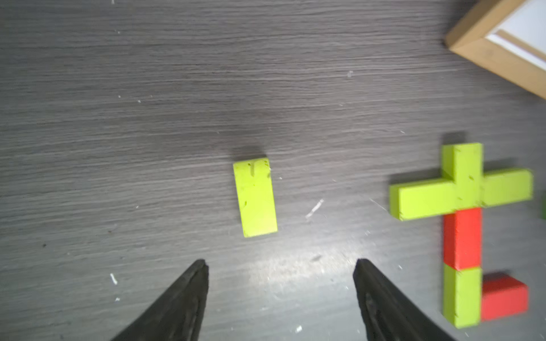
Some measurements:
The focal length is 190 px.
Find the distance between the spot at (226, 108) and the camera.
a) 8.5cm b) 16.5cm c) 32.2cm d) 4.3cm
b
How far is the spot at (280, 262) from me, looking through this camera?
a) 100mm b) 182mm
b
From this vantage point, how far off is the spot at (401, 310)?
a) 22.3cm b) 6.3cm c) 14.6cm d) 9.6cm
b
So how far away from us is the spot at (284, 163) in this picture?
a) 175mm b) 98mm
a
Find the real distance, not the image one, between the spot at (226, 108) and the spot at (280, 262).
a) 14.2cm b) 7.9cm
a
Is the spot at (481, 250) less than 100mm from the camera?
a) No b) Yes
a
